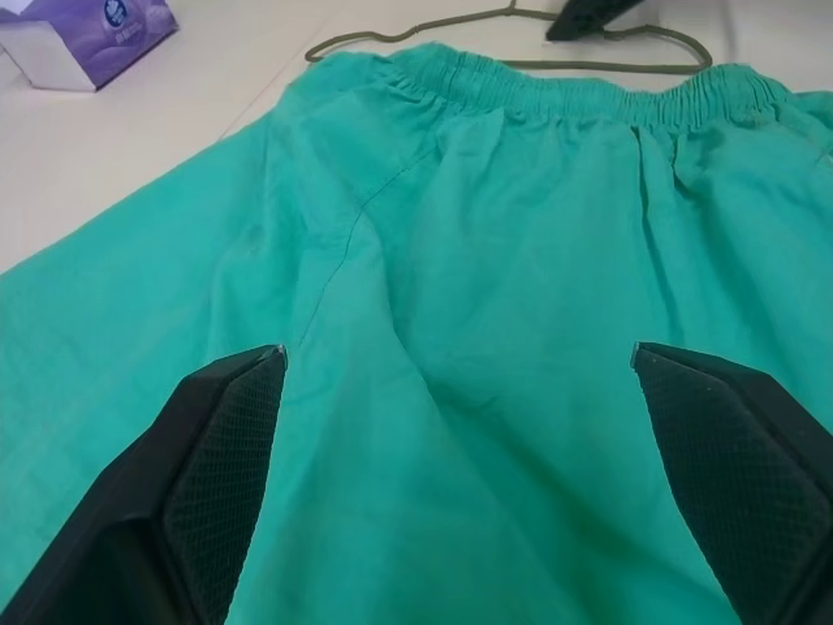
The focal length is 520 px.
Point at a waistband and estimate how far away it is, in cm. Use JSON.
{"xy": [726, 91], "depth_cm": 23.6}
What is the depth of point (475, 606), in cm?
13.0
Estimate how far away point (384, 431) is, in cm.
16.4
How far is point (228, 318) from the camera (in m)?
0.213
